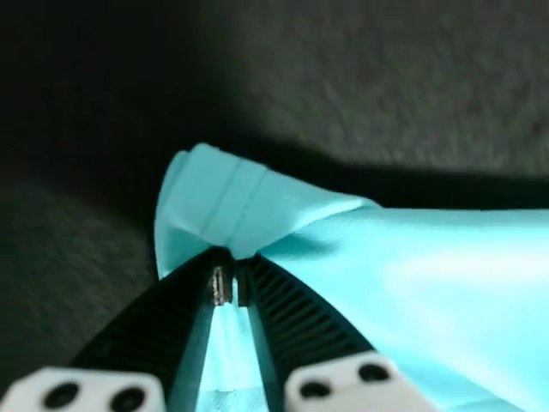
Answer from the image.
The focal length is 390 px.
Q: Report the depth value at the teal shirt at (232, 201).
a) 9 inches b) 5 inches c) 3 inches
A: b)
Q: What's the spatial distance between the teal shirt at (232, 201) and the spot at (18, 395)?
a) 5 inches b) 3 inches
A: b)
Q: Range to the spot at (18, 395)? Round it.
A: 3 inches
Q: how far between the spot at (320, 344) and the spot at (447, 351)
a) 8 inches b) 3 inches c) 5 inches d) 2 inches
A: b)
